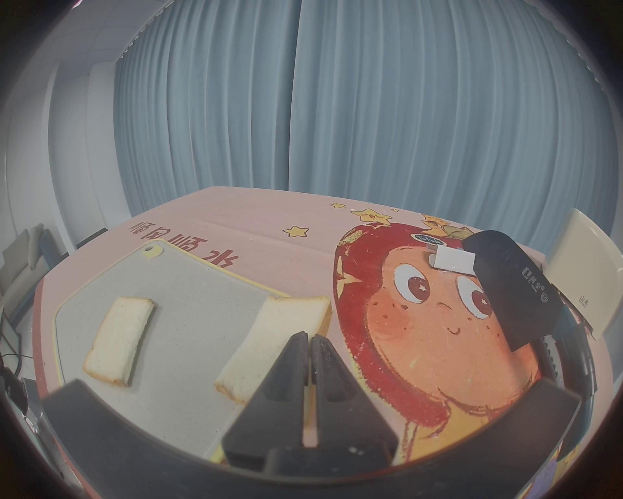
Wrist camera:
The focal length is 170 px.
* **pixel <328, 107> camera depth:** 67.7 centimeters
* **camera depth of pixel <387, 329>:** 11.5 centimeters
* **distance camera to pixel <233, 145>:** 93.3 centimeters
